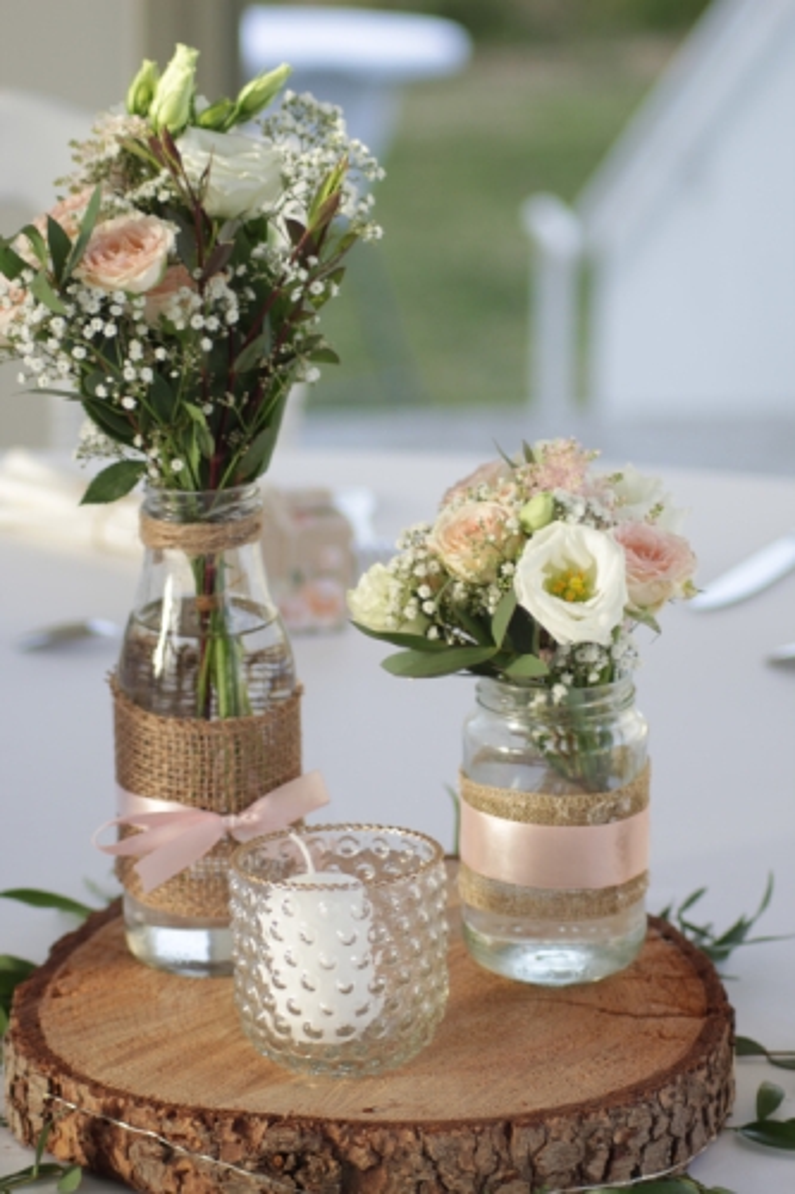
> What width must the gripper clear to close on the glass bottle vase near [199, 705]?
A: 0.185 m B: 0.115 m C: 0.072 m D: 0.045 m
C
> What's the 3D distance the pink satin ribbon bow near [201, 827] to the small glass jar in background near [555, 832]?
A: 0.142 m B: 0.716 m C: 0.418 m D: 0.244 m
A
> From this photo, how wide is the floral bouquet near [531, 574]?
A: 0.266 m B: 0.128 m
B
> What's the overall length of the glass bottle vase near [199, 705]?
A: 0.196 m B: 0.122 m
A
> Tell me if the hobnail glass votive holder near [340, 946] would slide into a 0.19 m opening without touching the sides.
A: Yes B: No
A
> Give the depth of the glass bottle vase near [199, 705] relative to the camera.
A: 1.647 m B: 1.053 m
B
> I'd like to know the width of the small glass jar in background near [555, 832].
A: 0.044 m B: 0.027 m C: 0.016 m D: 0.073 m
D
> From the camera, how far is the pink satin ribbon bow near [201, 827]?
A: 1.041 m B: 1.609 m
A
